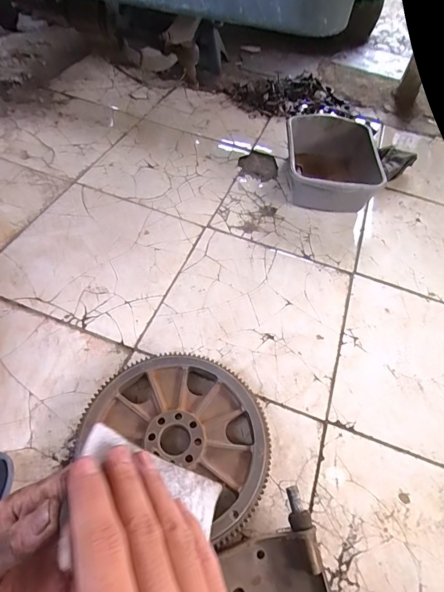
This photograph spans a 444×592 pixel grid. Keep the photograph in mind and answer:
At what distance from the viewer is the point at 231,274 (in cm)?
88.6

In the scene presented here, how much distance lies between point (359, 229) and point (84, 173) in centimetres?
80.1

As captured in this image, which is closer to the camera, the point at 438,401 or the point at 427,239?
the point at 438,401

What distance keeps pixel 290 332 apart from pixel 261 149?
27.45 inches

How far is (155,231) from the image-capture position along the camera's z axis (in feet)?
3.12

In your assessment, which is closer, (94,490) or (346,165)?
(94,490)

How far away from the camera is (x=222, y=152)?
1.19 meters

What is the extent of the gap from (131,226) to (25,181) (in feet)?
1.12

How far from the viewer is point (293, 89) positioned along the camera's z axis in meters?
1.35

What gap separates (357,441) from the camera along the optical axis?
677mm

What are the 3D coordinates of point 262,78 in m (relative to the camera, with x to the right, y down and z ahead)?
(0.152, -0.815, 1.362)

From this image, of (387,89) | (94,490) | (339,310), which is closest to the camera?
(94,490)

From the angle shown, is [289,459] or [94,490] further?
[289,459]

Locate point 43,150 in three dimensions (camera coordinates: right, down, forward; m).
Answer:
(-0.518, -0.421, 1.050)

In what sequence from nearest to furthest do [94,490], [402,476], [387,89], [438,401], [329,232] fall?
[94,490] → [402,476] → [438,401] → [329,232] → [387,89]

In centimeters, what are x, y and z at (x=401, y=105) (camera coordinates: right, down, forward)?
(69.7, -73.8, 141.1)

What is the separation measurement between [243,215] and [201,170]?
0.22m

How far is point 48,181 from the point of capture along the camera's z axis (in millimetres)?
1017

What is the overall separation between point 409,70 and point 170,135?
0.96 metres

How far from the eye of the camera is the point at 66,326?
2.492ft

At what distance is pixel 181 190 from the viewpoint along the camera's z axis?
1.06 m

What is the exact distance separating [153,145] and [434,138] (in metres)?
1.01

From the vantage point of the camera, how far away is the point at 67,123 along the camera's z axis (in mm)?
1168
